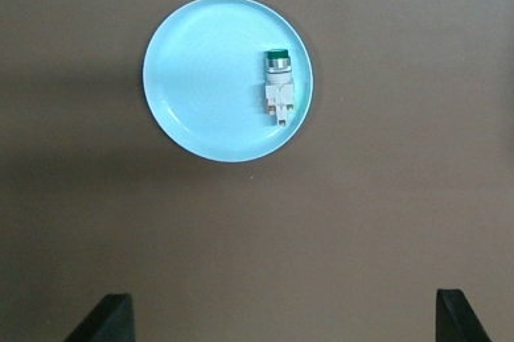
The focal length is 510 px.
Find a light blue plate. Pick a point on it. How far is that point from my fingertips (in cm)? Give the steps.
Where the fingertips would meet: pixel (288, 303), depth ≈ 16.4 cm
Light blue plate: pixel (205, 54), depth ≈ 56.3 cm
Ahead = object depth − fingertip depth = 56.3 − 16.4 = 39.9 cm
Right of the fingertips ≈ -11.6 cm
Down from the fingertips ≈ -12.3 cm
Total distance = √(ahead² + right² + down²) = √(39.9² + (-11.6)² + (-12.3)²) = 43.3 cm
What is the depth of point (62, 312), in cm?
65.0
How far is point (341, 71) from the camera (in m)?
0.571
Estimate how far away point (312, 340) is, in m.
0.659
